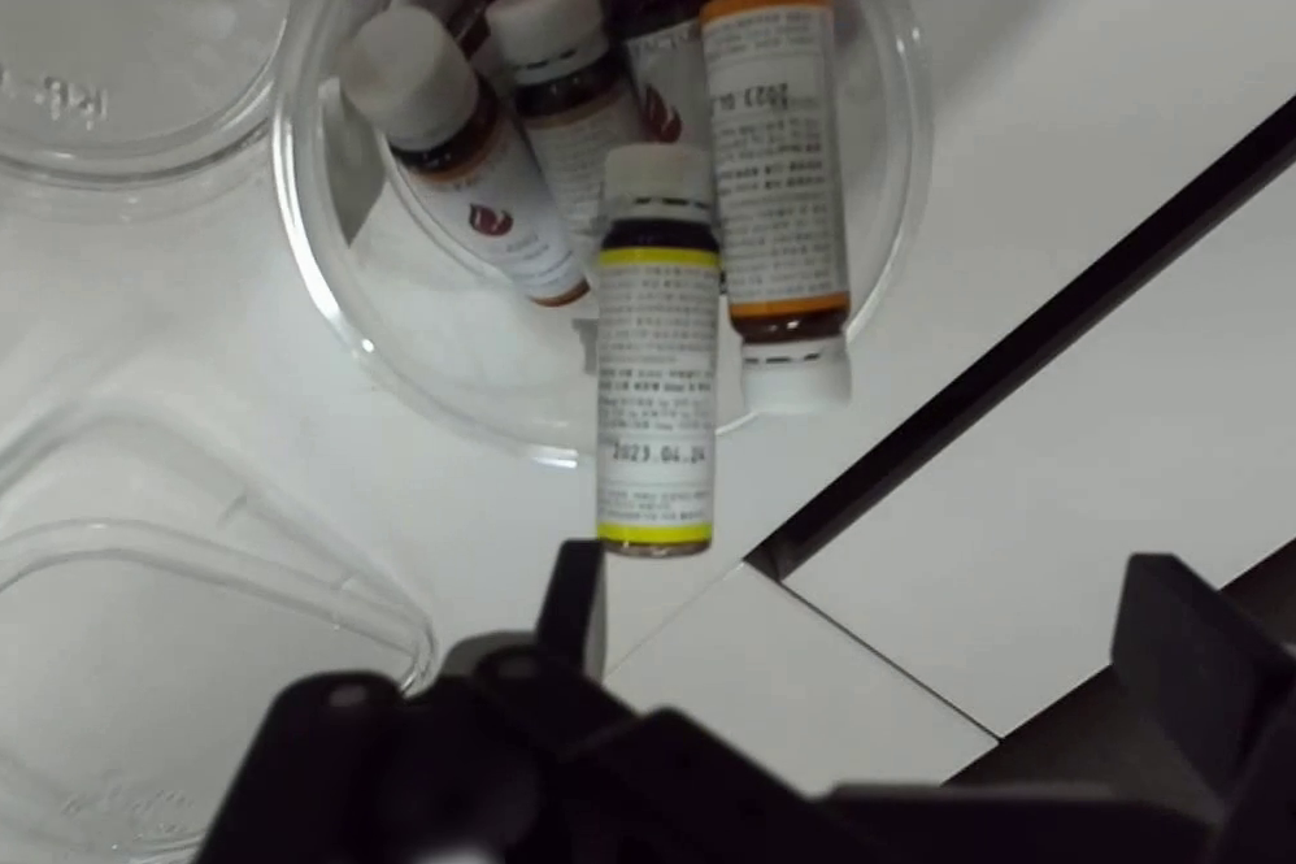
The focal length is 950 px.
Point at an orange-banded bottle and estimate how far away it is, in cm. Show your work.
Pixel: (777, 182)
Endpoints: (718, 208), (844, 201)
Apparent size = √((844 − 718)² + (208 − 201)²) = 126 px
Actual size ≈ 2.5 cm
Distance = focal length × actual size ÷ apparent size = 950 × 2.5 ÷ 126 = 18.8 cm
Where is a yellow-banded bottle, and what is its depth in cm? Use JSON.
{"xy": [655, 391], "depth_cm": 18.8}
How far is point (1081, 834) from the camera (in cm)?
9.1
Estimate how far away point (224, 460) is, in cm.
26.9
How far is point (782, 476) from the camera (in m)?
0.311
